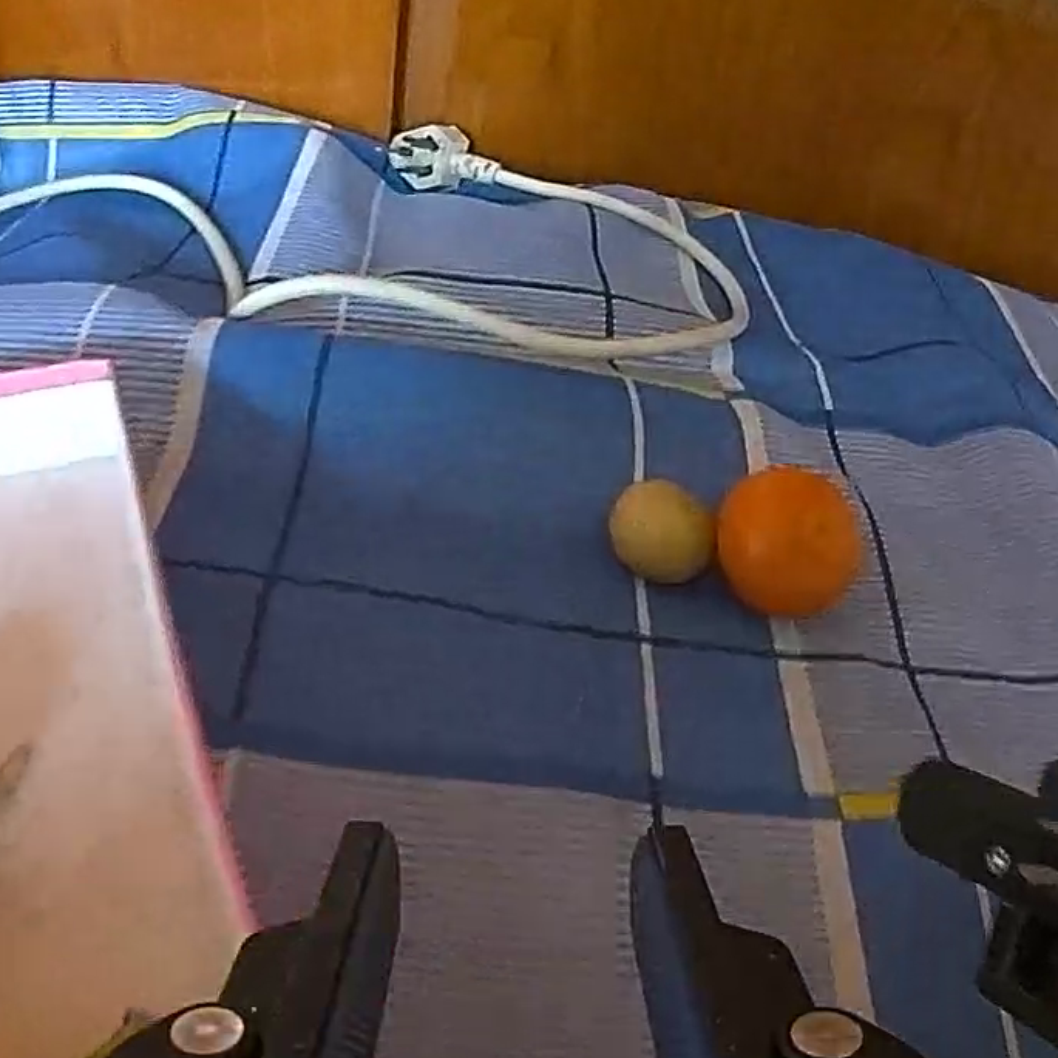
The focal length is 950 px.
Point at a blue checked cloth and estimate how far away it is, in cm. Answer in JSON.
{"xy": [457, 513], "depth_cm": 25.7}
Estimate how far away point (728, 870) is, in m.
0.196
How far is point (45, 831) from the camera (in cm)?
17.2
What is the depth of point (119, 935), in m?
0.161
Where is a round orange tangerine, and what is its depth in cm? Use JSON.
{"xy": [790, 541], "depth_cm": 23.3}
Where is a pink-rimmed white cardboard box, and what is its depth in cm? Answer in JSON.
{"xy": [56, 606], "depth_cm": 21.0}
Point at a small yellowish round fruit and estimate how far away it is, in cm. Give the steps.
Pixel: (661, 529)
Edges: (607, 532), (714, 532)
Size in the image = 714 - 607 = 107 px
Physical size: about 2.8 cm
Distance from the camera = focal length * physical size / size in the image = 950 * 2.8 / 107 = 24.9 cm
